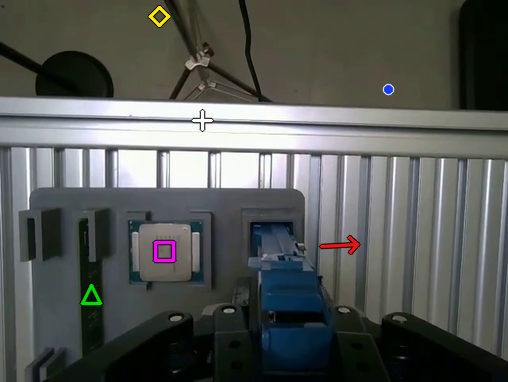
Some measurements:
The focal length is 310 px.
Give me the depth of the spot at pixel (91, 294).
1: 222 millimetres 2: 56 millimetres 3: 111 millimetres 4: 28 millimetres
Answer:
1: 222 millimetres
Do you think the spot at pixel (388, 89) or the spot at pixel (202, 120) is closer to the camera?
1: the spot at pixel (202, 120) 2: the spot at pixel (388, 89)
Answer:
1: the spot at pixel (202, 120)
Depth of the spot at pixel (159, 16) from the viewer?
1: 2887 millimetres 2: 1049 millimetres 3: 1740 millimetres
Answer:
2: 1049 millimetres
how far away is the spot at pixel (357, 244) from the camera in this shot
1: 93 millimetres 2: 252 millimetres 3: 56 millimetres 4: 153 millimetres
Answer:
2: 252 millimetres
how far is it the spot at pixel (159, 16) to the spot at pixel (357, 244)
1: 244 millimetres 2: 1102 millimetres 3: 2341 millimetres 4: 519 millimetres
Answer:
2: 1102 millimetres
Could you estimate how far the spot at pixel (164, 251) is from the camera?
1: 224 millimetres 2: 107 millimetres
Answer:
1: 224 millimetres
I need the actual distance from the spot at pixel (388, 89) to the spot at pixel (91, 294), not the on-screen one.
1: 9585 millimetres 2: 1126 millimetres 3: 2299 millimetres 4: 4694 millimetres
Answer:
2: 1126 millimetres
